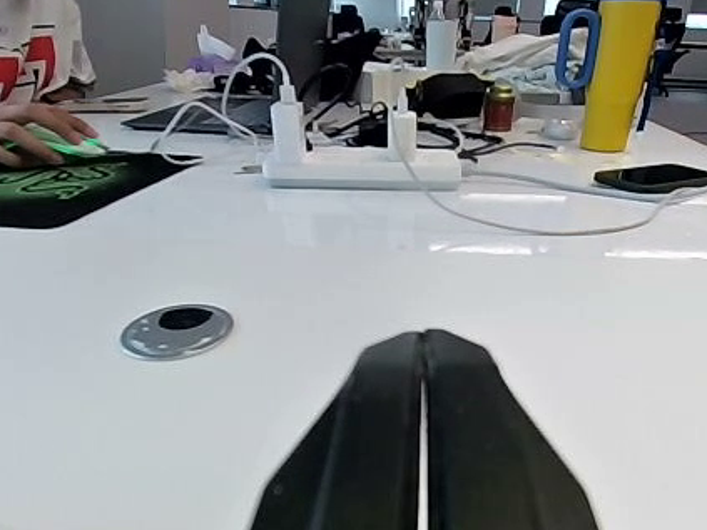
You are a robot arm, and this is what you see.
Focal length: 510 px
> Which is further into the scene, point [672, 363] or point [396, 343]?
Point [672, 363].
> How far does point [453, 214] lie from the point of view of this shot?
Roughly 49.1 cm.
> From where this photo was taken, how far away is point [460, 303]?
Roughly 32.0 cm.
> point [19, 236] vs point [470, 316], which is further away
Point [19, 236].
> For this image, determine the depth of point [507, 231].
Roughly 44.8 cm.
